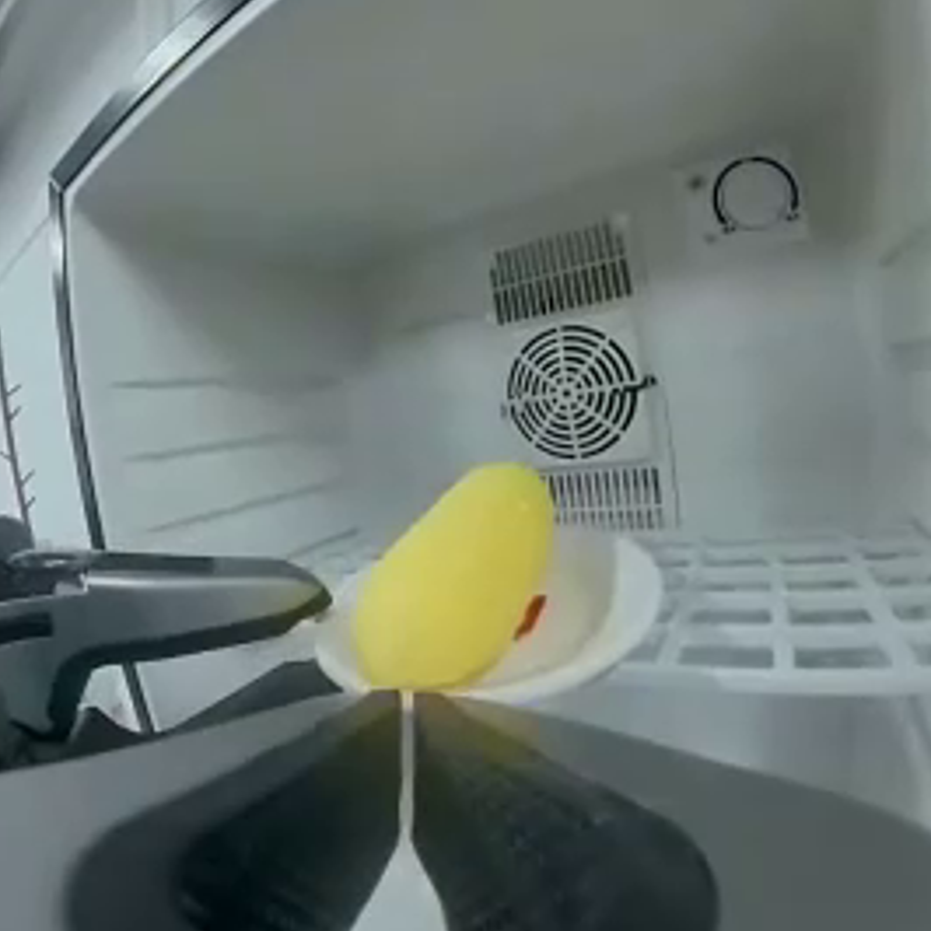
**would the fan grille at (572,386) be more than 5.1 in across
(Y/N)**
N

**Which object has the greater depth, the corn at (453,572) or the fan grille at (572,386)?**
fan grille

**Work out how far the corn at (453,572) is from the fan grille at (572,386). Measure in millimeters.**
197

